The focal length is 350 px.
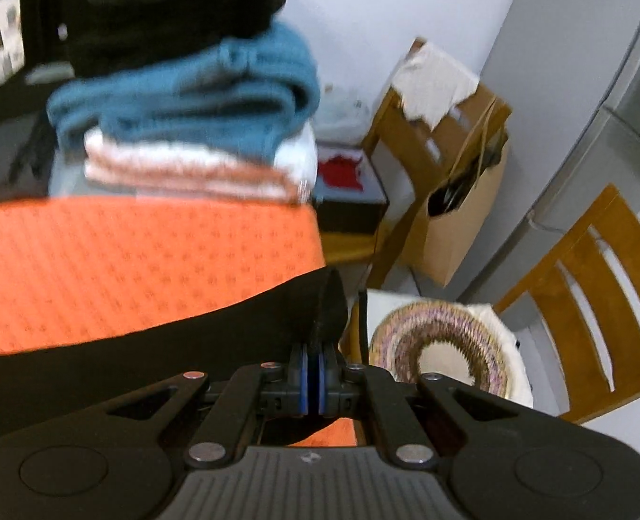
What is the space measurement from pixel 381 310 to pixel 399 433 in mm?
704

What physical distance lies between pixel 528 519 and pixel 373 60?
1.099 m

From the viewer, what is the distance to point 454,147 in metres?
0.739

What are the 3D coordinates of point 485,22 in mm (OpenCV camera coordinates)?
(526, -754, 834)

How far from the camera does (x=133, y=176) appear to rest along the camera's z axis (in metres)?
0.348

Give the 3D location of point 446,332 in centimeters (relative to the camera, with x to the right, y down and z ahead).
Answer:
(28.5, 16.2, 74.5)

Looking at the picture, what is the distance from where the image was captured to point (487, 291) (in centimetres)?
100.9

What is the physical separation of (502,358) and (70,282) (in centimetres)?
83.3

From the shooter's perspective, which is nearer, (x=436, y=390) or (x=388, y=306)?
(x=436, y=390)

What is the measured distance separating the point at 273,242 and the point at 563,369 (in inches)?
26.08

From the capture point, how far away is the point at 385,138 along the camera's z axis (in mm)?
973

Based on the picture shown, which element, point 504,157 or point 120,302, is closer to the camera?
point 120,302

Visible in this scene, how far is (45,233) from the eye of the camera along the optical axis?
11.85 inches

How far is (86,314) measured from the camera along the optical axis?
263 mm

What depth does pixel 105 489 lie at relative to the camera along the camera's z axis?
3.9cm

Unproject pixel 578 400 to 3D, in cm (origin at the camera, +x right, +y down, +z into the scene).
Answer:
(52.4, 27.9, 52.6)

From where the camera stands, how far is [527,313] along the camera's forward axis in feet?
4.272

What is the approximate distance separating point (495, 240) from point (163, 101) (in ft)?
3.134

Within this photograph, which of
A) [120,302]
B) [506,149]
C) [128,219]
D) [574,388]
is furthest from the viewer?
[506,149]

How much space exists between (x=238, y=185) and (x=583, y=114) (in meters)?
0.823

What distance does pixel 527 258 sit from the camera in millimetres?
862

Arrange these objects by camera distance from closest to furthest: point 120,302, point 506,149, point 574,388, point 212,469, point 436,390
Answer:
point 212,469
point 436,390
point 120,302
point 574,388
point 506,149

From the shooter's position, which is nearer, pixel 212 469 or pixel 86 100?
pixel 212 469
